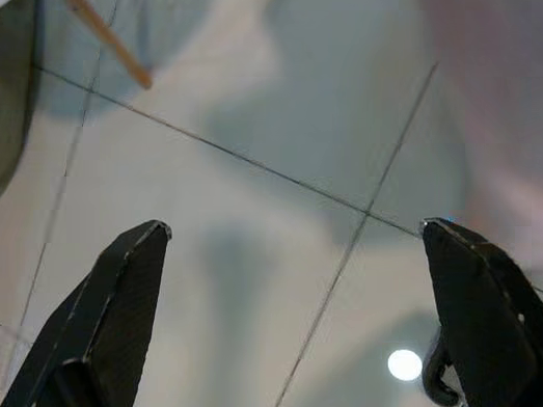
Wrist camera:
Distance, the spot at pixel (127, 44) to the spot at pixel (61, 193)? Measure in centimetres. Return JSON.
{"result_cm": 32.0}
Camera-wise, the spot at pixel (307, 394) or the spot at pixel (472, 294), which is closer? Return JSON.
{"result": "spot at pixel (472, 294)"}
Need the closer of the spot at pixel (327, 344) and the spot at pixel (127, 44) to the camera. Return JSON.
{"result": "spot at pixel (327, 344)"}
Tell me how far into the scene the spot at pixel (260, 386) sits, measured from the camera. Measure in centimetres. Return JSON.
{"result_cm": 71.4}
